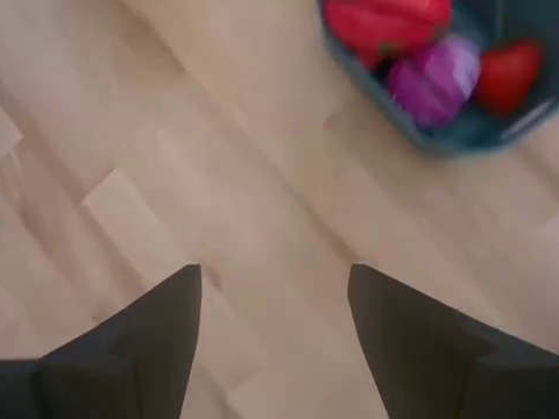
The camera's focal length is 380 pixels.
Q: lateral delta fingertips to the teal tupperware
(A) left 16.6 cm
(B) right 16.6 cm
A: B
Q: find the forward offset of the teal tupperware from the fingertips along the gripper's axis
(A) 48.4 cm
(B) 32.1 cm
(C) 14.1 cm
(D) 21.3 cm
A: C
